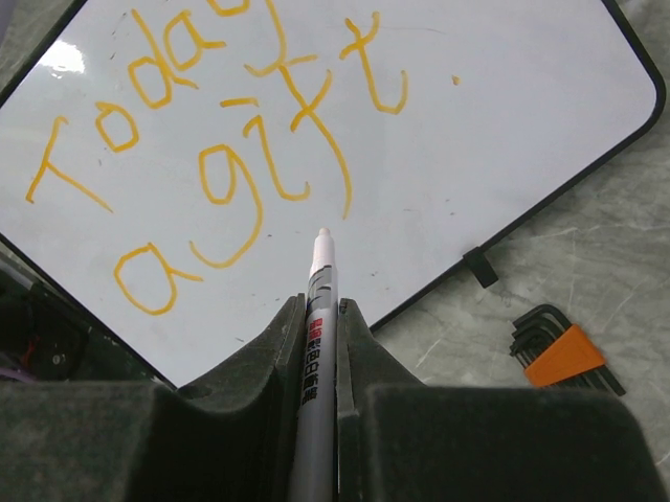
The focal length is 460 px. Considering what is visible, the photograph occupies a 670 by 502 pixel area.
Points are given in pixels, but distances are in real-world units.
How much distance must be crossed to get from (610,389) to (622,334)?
0.039 meters

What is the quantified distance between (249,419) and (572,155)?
0.307 m

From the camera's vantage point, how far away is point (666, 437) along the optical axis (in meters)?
0.294

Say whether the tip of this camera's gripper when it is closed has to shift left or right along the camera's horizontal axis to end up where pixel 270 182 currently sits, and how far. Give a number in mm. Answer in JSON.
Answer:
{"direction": "left", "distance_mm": 41}

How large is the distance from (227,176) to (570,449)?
30.6cm

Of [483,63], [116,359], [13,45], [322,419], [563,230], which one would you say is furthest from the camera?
[13,45]

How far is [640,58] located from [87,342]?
1.846 feet

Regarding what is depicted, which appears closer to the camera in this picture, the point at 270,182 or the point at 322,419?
the point at 322,419

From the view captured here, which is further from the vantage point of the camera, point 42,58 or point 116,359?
point 116,359

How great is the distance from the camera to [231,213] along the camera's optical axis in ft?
1.066

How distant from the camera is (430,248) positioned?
0.326 m

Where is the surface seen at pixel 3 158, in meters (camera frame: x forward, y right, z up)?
(0.320, -0.234, 0.065)

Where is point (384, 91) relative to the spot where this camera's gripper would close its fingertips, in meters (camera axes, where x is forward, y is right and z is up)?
(0.141, 0.036, 0.120)

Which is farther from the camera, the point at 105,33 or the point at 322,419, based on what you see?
the point at 105,33

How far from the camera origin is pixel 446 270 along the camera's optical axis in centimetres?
33.1

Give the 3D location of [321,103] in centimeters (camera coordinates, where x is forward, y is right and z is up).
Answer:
(29.5, -0.8, 9.6)

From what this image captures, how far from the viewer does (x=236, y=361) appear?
90 millimetres

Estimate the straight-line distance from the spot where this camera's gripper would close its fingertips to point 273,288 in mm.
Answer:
199

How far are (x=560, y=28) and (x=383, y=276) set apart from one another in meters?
0.195

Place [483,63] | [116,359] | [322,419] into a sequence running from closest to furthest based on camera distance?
[322,419], [483,63], [116,359]

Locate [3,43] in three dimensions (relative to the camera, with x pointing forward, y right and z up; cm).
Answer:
(63.0, -46.1, 28.9)

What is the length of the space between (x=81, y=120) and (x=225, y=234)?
0.123 m

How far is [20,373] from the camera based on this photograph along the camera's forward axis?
1.669 ft

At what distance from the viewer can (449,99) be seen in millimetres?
290

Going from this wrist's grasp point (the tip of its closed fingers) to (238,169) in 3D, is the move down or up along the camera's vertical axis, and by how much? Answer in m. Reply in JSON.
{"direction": "up", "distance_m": 0.074}

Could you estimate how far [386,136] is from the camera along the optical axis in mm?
300

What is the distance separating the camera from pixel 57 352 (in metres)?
0.509
